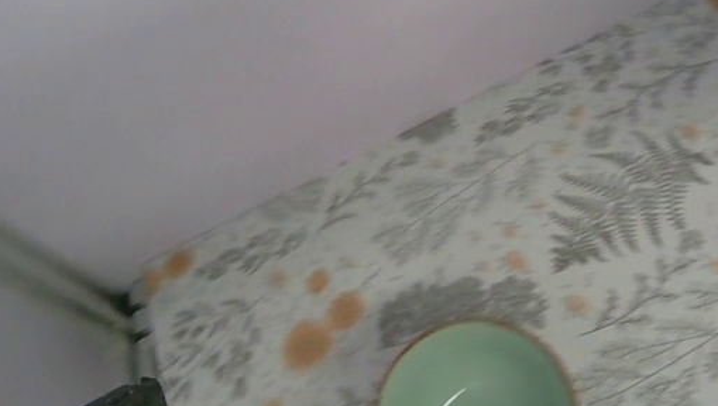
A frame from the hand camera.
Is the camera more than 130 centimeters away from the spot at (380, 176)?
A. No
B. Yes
A
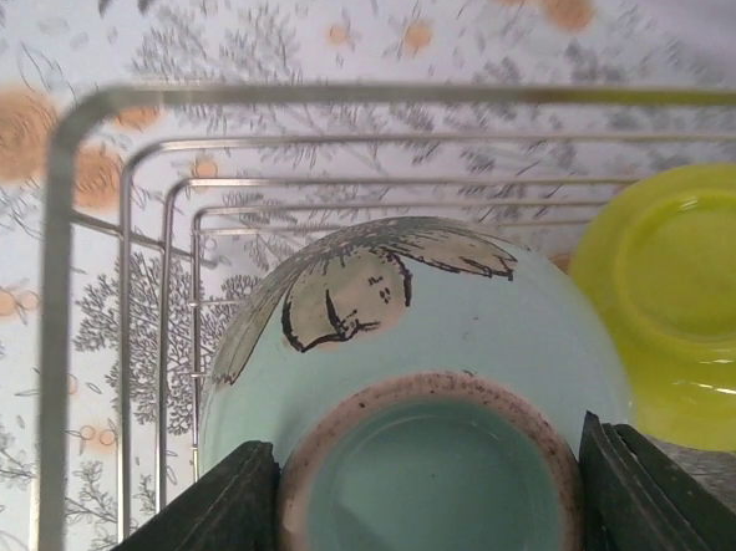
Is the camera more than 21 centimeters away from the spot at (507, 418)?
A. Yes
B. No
B
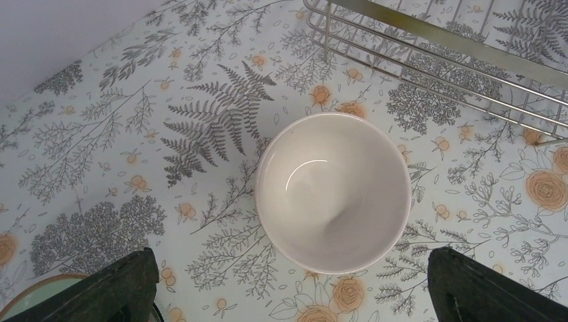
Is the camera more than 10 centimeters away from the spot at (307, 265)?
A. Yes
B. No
A
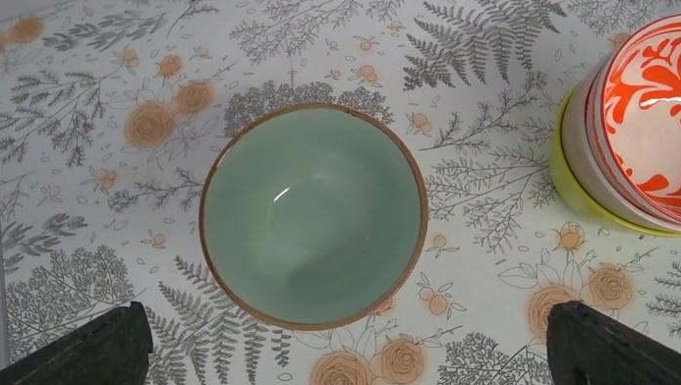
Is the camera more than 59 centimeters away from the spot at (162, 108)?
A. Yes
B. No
B
